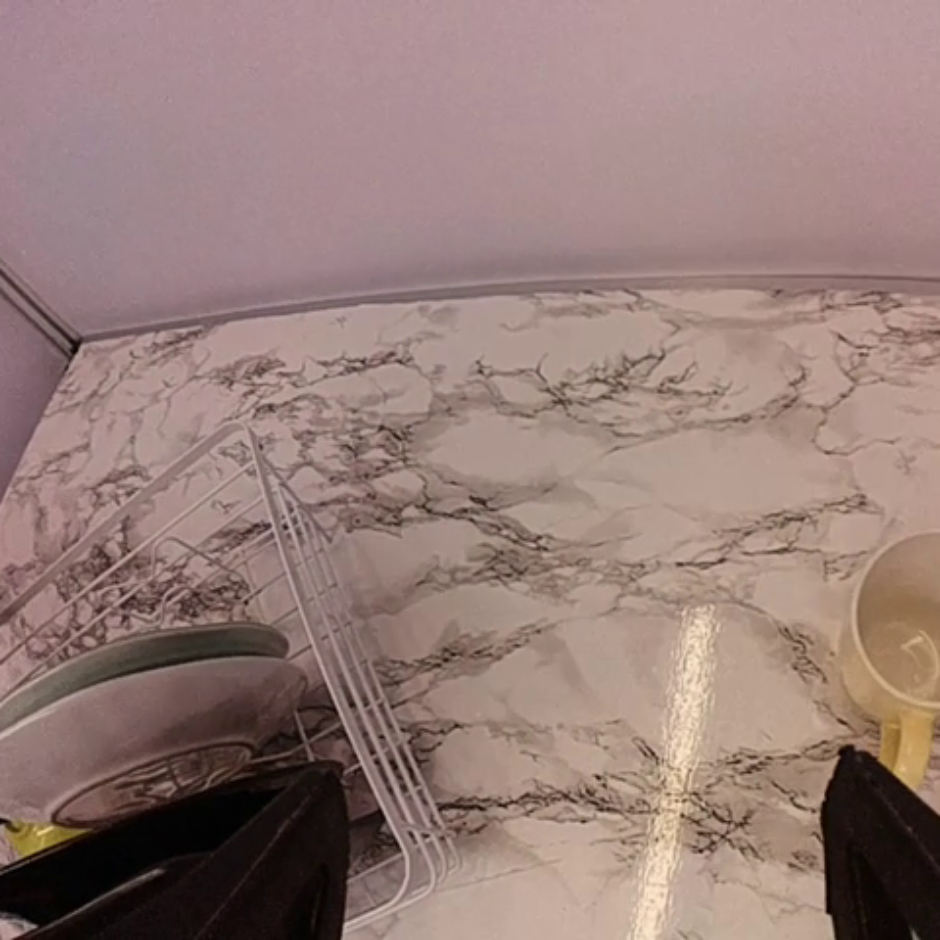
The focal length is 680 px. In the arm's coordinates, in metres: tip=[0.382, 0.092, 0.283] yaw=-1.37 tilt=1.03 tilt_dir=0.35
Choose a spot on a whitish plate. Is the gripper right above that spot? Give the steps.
Whitish plate: pixel (134, 743)
Going straight down, the gripper lands at: (696, 828)
Offset right in the picture: about -0.223 m
Offset up in the picture: about 0.018 m
Picture right, in the arm's axes = (cos(yaw), sin(yaw)) = (cos(-1.37), sin(-1.37)) = (0.199, -0.980)
Picture up, in the arm's axes = (-sin(yaw), cos(yaw)) = (0.980, 0.199)
Move = offset right * picture right + offset up * picture up = -0.223 * (0.199, -0.980) + 0.018 * (0.980, 0.199) = (-0.027, 0.222) m
Goal = tip + move = (0.382, 0.092) + (-0.027, 0.222) = (0.355, 0.314) m
Distance to move = sqrt((-0.027)^2 + 0.222^2) = 0.224 m
Lined up (within 0.02 m)? 0.224 >= 0.02, so no
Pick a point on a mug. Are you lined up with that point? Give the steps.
Mug: pixel (931, 637)
Going straight down, the gripper lands at: (696, 828)
Offset right in the picture: about 0.138 m
Offset up in the picture: about 0.086 m
Picture right, in the arm's axes = (cos(yaw), sin(yaw)) = (cos(-1.37), sin(-1.37)) = (0.199, -0.980)
Picture up, in the arm's axes = (-sin(yaw), cos(yaw)) = (0.980, 0.199)
Move = offset right * picture right + offset up * picture up = 0.138 * (0.199, -0.980) + 0.086 * (0.980, 0.199) = (0.112, -0.118) m
Goal = tip + move = (0.382, 0.092) + (0.112, -0.118) = (0.494, -0.026) m
Distance to move = sqrt(0.112^2 + (-0.118)^2) = 0.163 m
Lined up (within 0.02 m)? 0.163 >= 0.02, so no
